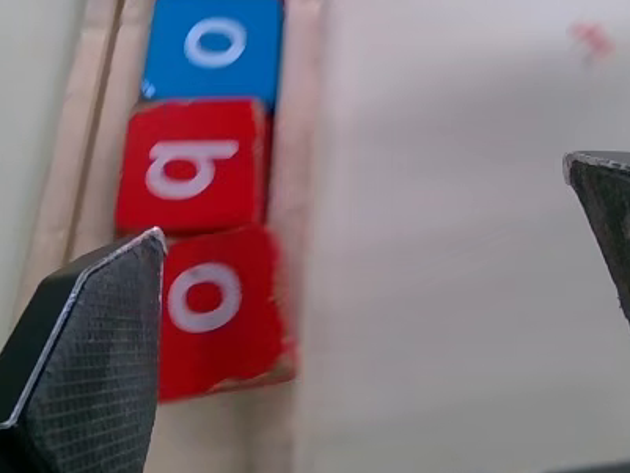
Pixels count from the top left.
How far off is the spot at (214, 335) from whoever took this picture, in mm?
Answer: 124
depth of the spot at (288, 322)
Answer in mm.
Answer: 128
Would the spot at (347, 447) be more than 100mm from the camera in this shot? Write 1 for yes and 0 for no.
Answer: 1
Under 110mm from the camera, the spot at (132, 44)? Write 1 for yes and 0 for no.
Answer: 0
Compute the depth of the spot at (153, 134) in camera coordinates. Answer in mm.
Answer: 135
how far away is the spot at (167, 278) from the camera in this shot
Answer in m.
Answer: 0.126
